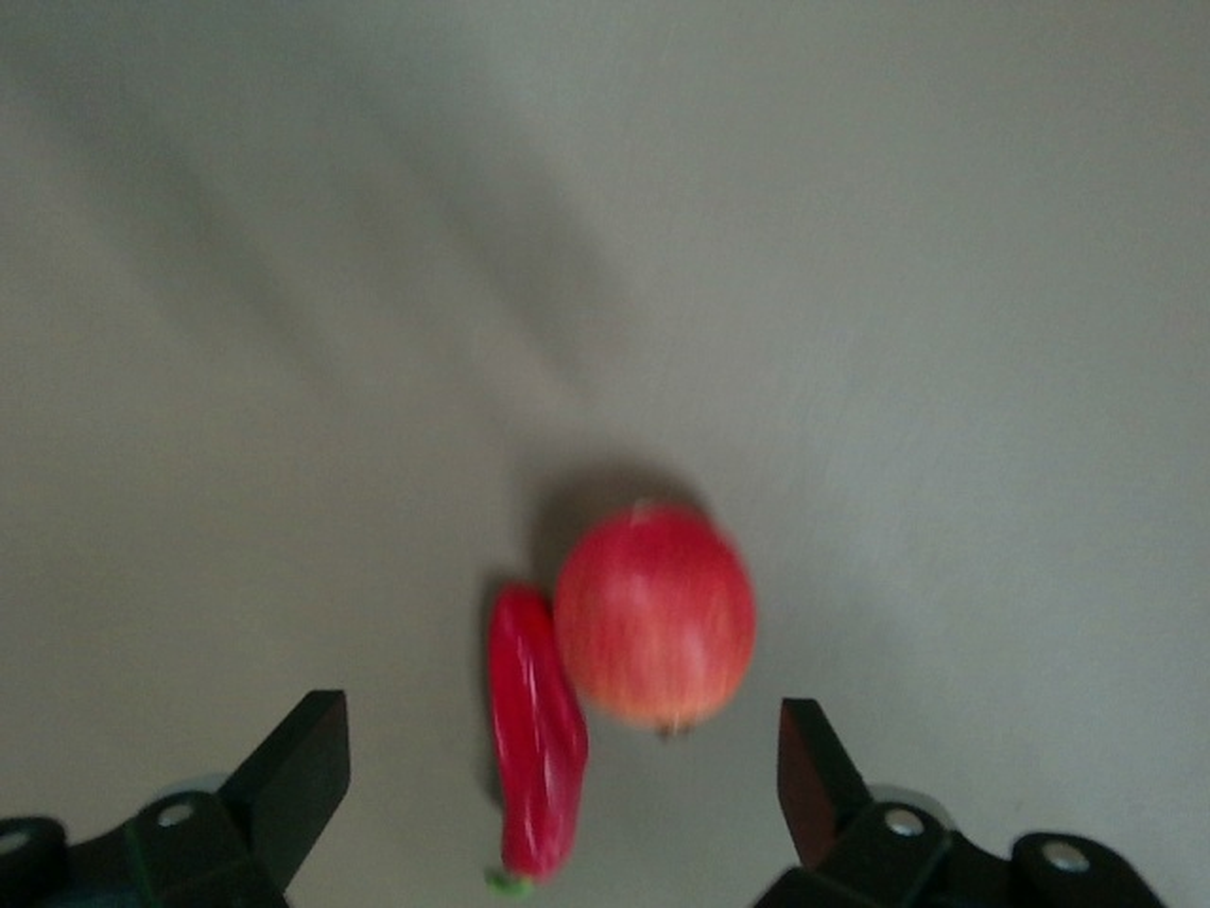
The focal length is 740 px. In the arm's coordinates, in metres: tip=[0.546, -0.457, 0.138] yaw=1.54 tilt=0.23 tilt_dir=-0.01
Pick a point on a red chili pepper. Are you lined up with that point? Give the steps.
Red chili pepper: pixel (539, 727)
Going straight down, the gripper lands at: (580, 536)
Gap right in the picture ≈ -0.019 m
Gap up in the picture ≈ -0.087 m
Picture right, in the arm's axes = (cos(yaw), sin(yaw)) = (cos(1.54), sin(1.54)) = (0.031, 1.000)
Picture up, in the arm's axes = (-sin(yaw), cos(yaw)) = (-1.000, 0.031)
Move = gap right · picture right + gap up · picture up = -0.019 · (0.031, 1.000) + (-0.087) · (-1.000, 0.031) = (0.086, -0.022) m
Target = tip + move = (0.546, -0.457) + (0.086, -0.022) = (0.632, -0.479) m
Length of the move = √(0.086² + (-0.022)²) = 0.089 m
Lined up (within 0.02 m)? 0.089 ≥ 0.02, so no
